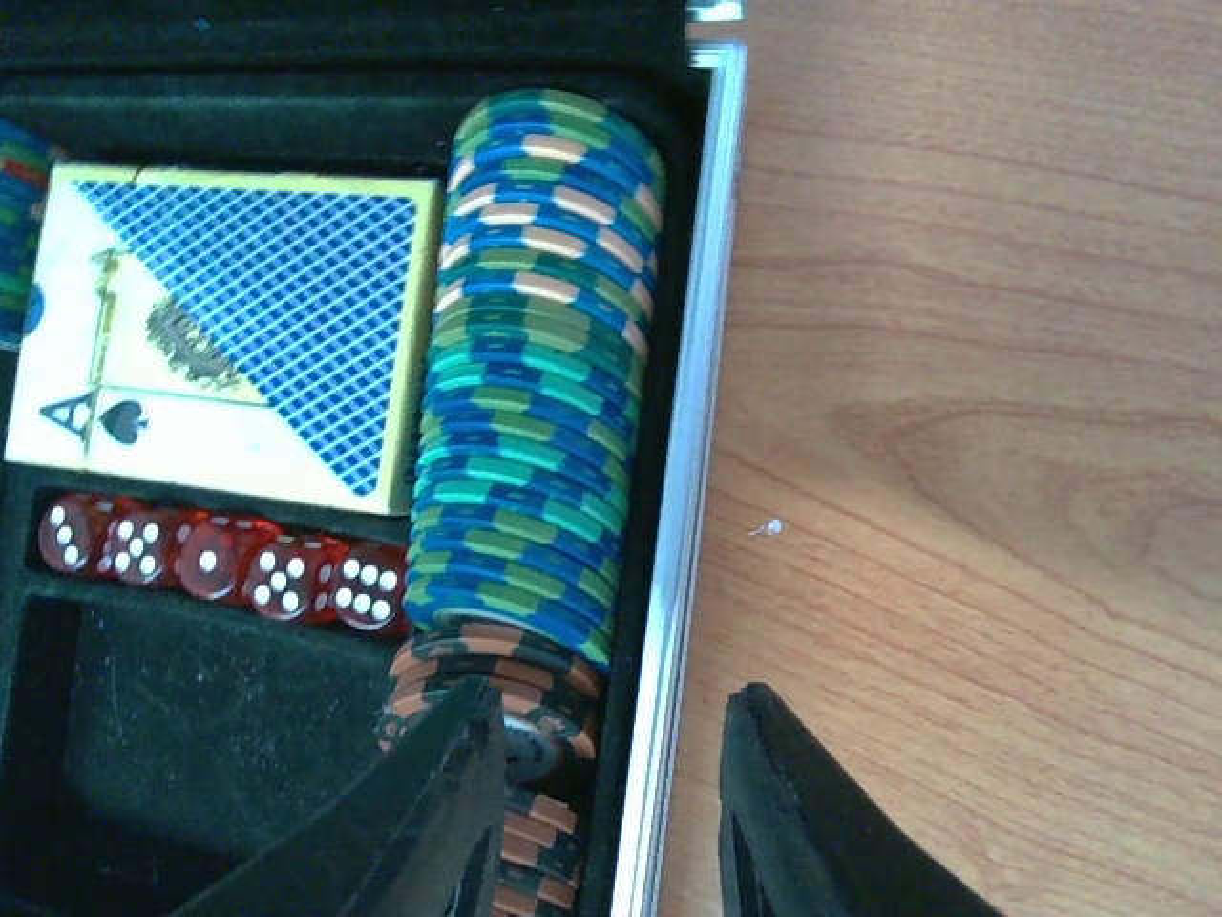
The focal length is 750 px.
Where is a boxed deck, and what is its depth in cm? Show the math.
Location: (230, 335)
Edge pixels: (202, 487), (246, 173)
Apparent span = √((246 - 202)² + (487 - 173)²) = 317 px
Physical span ≈ 6.4 cm
Depth = focal length × physical span / apparent span = 750 × 6.4 / 317 = 15.1 cm
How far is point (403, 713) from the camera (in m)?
0.130
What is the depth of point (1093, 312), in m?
0.138
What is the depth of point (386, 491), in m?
0.141
